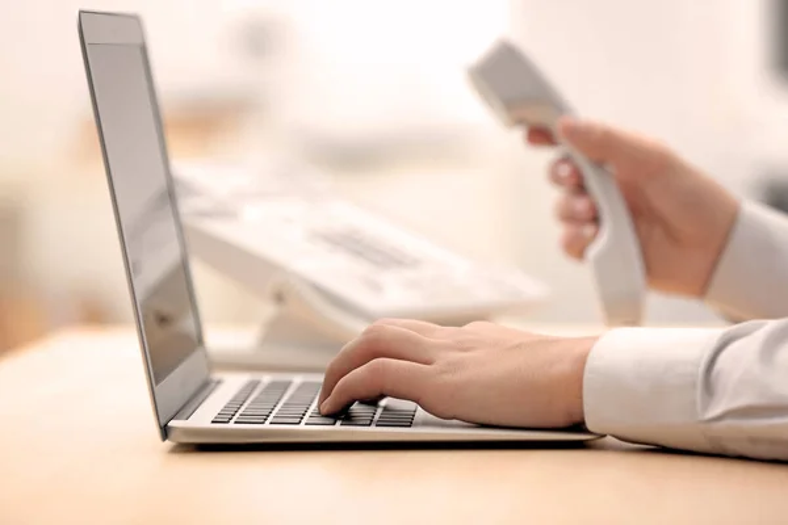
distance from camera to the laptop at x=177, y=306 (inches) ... 42.7
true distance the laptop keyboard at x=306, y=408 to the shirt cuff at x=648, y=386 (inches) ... 7.3
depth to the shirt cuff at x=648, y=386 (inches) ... 36.9
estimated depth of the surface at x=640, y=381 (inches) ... 37.0
